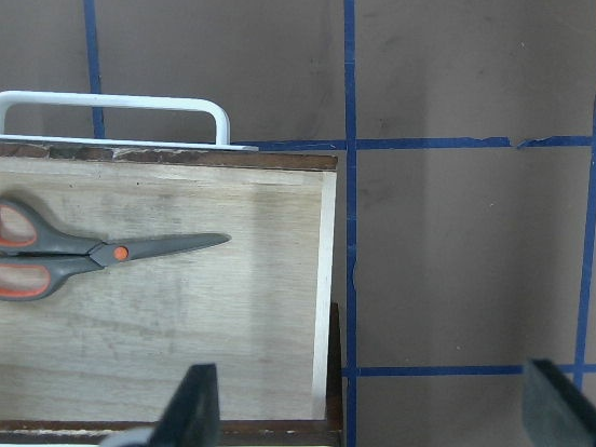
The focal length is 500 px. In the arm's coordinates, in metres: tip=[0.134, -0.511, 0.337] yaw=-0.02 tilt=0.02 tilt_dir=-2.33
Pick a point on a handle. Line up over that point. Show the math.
Handle: at (4, 100)
Going straight down, the gripper lands at: (348, 208)
Error right in the picture ≈ -0.230 m
Error up in the picture ≈ 0.100 m
Picture right, in the arm's axes = (cos(yaw), sin(yaw)) = (cos(-0.02), sin(-0.02)) = (1.000, -0.020)
Picture up, in the arm's axes = (-sin(yaw), cos(yaw)) = (0.020, 1.000)
Move = error right × picture right + error up × picture up = -0.230 × (1.000, -0.020) + 0.100 × (0.020, 1.000) = (-0.228, 0.105) m
Goal = tip + move = (0.134, -0.511) + (-0.228, 0.105) = (-0.094, -0.406) m
Length of the move = √((-0.228)² + 0.105²) = 0.251 m
Lined up to begin with (within 0.02 m)? 0.251 ≥ 0.02, so no
